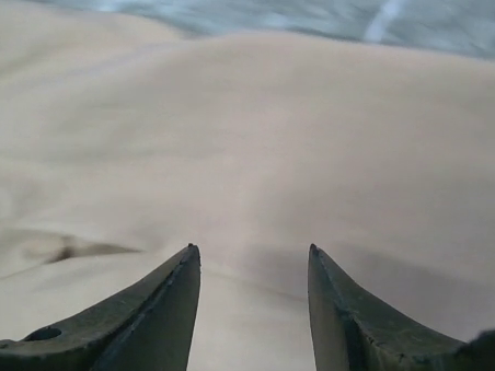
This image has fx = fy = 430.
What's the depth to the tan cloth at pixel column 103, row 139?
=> Somewhere near 20.2 cm.
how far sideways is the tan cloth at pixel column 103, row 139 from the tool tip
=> Approximately 7.2 cm to the left.
